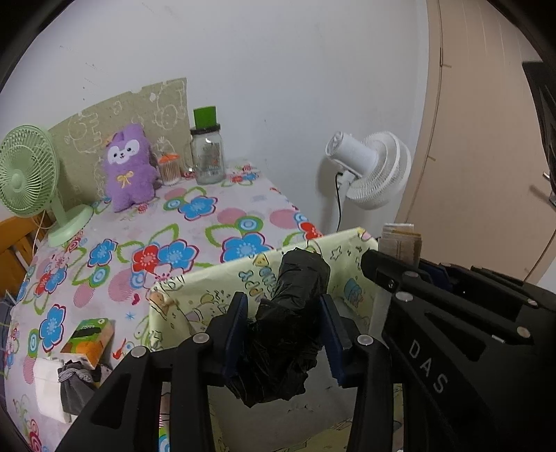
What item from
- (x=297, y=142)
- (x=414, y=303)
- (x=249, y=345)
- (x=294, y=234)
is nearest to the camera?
(x=414, y=303)

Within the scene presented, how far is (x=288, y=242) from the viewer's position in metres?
0.331

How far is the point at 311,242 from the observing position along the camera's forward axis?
0.180 metres

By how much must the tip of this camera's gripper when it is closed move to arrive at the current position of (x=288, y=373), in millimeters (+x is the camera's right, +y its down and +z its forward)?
(4, 30, -38)

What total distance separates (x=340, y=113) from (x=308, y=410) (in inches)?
32.53

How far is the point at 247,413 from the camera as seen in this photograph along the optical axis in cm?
14.4

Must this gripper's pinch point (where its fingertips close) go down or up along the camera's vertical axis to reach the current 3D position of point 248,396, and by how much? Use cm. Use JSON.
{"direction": "down", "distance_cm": 4.6}

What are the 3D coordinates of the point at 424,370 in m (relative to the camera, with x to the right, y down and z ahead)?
(0.042, 0.037, 0.043)

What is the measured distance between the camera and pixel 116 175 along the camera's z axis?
0.373 meters

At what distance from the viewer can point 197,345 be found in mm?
69

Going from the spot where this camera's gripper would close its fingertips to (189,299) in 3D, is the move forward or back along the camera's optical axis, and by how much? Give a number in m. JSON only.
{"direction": "forward", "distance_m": 0.025}

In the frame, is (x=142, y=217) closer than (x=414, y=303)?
No

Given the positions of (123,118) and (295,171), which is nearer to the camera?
(123,118)

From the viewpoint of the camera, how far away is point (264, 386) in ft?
0.298

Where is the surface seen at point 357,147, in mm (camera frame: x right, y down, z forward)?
(233, -289, 574)

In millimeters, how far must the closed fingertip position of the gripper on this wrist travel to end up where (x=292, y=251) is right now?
30

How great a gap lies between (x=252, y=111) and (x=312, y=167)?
1.038 feet

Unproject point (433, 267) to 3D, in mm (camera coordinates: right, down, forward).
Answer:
(87, 14, 99)

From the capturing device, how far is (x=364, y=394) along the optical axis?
0.048m

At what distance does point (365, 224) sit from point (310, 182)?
51.9 centimetres

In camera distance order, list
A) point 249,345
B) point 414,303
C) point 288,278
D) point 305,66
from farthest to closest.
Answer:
point 305,66, point 288,278, point 249,345, point 414,303

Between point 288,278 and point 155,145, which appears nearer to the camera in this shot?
point 288,278

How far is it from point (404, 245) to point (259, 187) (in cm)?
39.9

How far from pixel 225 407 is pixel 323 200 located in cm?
84.2

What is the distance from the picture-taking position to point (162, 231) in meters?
0.349

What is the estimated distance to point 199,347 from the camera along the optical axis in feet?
0.222

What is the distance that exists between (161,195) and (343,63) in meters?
0.724
